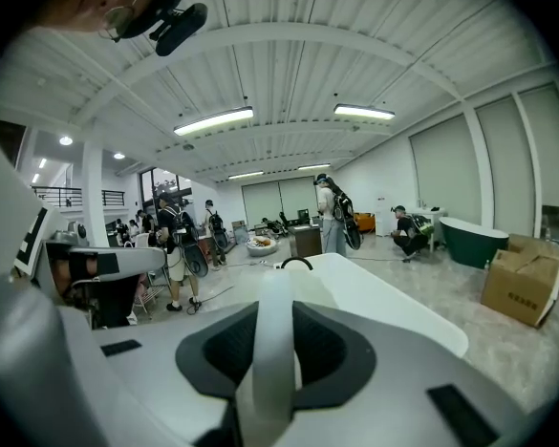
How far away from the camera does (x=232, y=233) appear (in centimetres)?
600.0

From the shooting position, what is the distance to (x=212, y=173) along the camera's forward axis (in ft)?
14.24

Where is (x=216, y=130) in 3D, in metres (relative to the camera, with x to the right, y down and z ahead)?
(-1.194, -1.801, 2.392)

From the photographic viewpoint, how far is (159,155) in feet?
8.20

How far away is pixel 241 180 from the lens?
5671mm

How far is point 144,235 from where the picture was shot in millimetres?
2243

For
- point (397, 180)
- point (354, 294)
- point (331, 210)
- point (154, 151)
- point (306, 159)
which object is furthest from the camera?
point (306, 159)

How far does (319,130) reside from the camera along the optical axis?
264.8cm

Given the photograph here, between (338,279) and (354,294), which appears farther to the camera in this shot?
(338,279)

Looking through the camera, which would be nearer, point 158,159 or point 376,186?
point 158,159

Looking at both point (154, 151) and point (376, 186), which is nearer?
point (154, 151)

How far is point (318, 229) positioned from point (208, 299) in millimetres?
2107

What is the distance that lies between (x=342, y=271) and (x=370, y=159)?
4.31m

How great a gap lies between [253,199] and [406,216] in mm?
5096

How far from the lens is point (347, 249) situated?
10.668 ft

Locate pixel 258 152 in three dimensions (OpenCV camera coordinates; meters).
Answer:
(-0.591, -2.038, 3.893)

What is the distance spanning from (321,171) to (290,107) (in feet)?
12.91

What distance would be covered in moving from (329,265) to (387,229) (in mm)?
3334

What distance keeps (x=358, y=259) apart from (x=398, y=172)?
8.536ft

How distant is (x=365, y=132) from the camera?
8.831 feet

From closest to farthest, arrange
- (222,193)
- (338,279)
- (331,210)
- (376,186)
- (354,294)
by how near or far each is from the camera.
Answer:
(354,294), (338,279), (331,210), (376,186), (222,193)

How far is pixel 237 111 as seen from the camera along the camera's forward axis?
1.65 meters

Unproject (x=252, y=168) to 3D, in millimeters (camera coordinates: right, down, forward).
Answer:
(-905, -1883, 4744)
